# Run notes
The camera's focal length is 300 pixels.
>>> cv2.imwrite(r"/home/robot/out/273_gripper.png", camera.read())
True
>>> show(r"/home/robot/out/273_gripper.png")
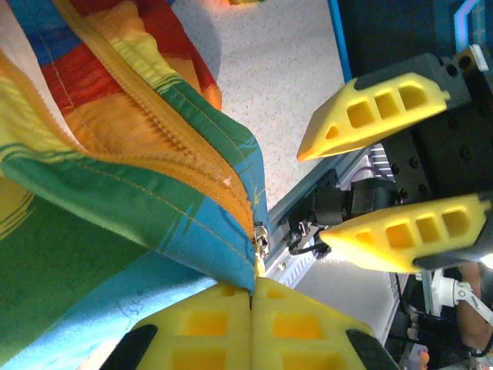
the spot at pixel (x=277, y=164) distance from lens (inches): 18
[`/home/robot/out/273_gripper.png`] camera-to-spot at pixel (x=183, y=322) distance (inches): 3
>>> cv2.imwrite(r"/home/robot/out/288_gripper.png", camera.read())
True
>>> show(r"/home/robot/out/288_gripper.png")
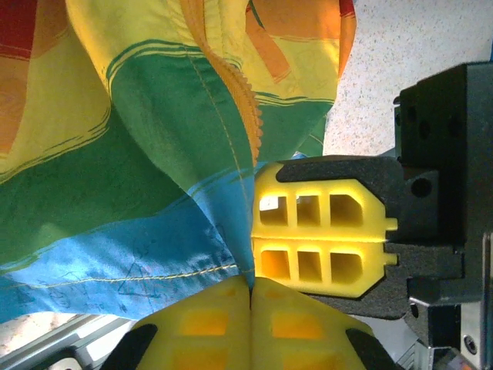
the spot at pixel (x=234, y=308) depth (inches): 3
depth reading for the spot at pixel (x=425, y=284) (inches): 3
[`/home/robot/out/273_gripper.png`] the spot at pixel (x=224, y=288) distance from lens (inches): 3
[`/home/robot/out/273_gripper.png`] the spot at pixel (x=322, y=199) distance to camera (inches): 20
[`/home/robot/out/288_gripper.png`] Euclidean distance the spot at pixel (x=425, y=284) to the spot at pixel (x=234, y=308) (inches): 2
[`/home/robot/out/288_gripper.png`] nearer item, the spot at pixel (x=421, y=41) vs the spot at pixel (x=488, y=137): spot at pixel (x=488, y=137)
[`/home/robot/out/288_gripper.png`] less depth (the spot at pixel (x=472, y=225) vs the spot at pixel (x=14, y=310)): spot at pixel (x=472, y=225)
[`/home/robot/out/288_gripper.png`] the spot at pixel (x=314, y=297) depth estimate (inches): 4
